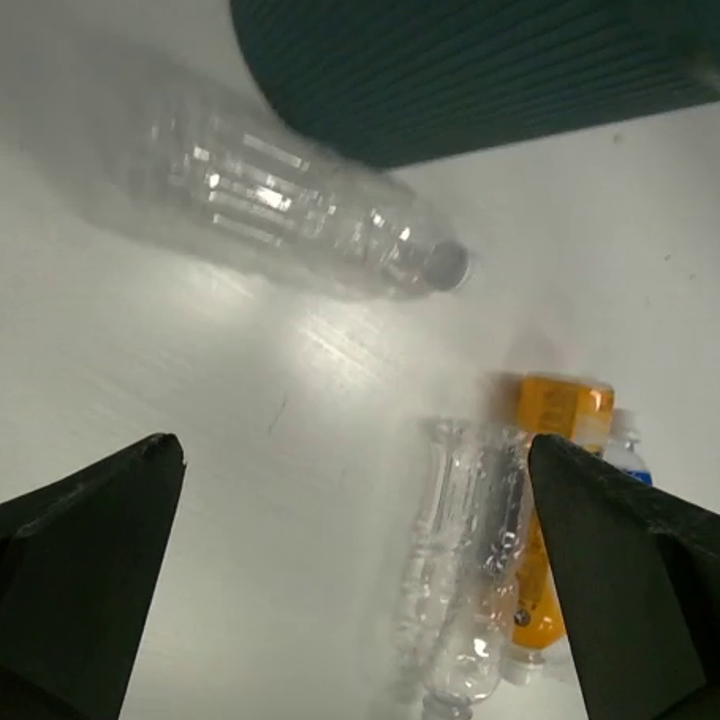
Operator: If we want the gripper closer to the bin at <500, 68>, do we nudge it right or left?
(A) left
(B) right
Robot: B
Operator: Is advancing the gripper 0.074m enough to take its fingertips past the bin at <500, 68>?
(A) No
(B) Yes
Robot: A
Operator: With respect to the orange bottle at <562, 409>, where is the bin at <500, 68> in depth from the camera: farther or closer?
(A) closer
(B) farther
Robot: A
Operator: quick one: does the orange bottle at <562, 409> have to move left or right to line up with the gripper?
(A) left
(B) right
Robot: A
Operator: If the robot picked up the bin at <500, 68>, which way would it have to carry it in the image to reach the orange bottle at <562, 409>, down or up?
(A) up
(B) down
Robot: B
